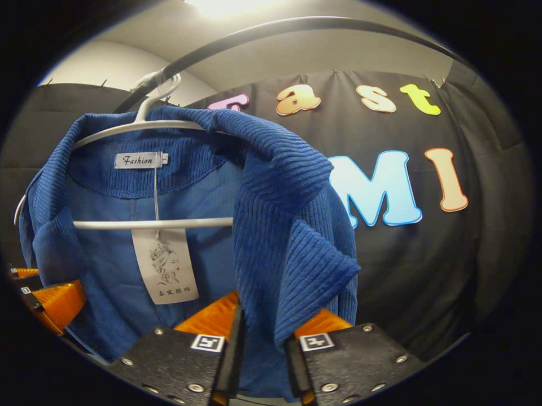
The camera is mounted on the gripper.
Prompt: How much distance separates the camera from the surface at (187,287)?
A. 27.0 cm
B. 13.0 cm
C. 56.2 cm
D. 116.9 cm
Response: B

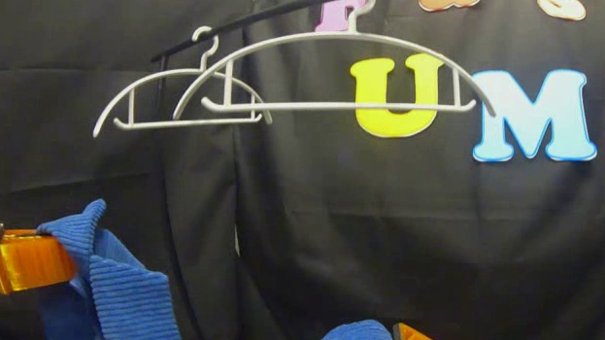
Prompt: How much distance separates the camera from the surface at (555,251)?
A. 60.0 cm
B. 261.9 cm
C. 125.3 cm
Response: A

